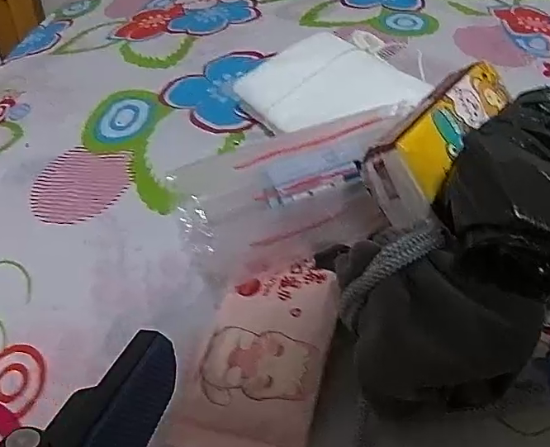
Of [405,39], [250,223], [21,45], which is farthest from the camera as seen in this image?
[21,45]

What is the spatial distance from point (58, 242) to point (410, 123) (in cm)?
15.6

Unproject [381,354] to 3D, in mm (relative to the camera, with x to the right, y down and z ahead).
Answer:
(27, 34, 125)

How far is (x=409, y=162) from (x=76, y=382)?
0.443 ft

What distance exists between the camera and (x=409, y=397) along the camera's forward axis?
0.407 ft

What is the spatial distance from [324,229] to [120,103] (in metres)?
0.172

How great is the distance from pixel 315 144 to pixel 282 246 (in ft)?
0.123

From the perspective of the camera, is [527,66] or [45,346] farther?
[527,66]

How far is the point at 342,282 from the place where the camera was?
14.6 centimetres

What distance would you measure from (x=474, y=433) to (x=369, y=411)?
0.032m

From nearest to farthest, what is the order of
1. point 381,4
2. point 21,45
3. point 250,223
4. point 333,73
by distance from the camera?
point 250,223
point 333,73
point 381,4
point 21,45

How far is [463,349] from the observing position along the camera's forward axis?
0.393 ft

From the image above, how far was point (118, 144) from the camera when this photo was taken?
26.0 centimetres

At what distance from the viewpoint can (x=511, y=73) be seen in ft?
0.895

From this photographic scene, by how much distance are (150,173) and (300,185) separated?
0.318ft

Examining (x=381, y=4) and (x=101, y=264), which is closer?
(x=101, y=264)

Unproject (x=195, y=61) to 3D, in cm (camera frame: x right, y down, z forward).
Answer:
(-5.4, -10.4, 31.8)

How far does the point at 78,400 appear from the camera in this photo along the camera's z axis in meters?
0.086

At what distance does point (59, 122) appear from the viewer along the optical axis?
11.17 inches

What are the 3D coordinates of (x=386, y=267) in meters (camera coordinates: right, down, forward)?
(0.030, 0.012, 0.136)

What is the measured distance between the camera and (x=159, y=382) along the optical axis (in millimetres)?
106

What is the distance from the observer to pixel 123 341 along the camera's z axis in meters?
0.173

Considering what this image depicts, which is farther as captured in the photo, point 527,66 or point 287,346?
point 527,66
